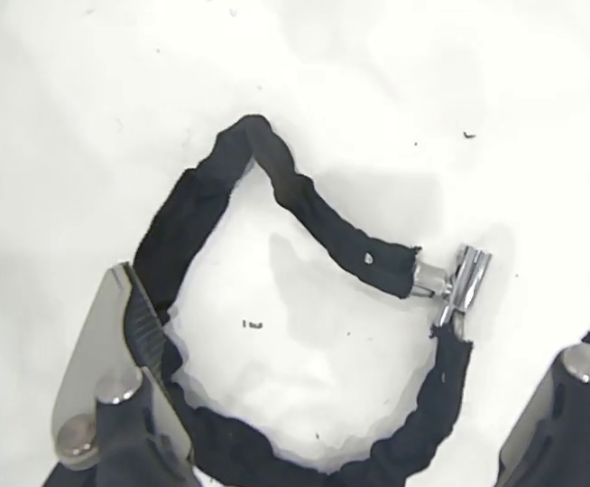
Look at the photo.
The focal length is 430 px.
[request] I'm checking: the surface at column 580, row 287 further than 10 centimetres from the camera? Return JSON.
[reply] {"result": true}
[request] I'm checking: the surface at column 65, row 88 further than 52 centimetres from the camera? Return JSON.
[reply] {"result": false}
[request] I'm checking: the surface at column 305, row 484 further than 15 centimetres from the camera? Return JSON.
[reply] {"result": true}
